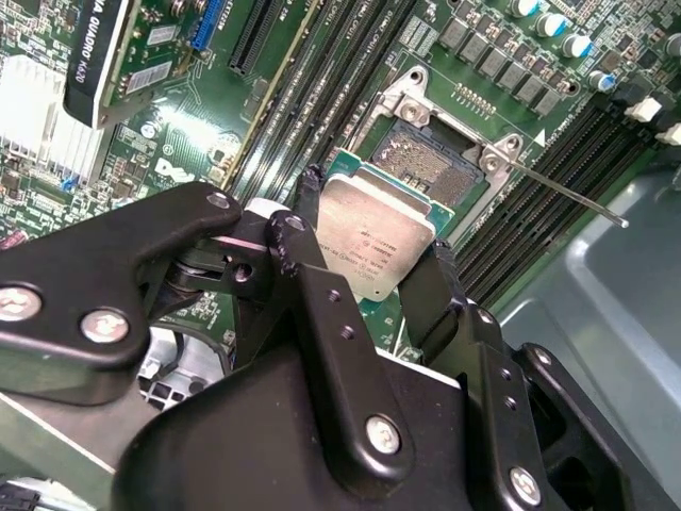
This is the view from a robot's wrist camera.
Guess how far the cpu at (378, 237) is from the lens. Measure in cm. 14.6cm from the camera.
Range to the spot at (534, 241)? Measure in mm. Close to 224mm.
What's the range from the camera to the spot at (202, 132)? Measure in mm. Approximately 197mm.
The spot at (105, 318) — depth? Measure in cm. Roughly 6.2cm from the viewpoint.
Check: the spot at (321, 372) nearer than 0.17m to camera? Yep
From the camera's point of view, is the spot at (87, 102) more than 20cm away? Nope
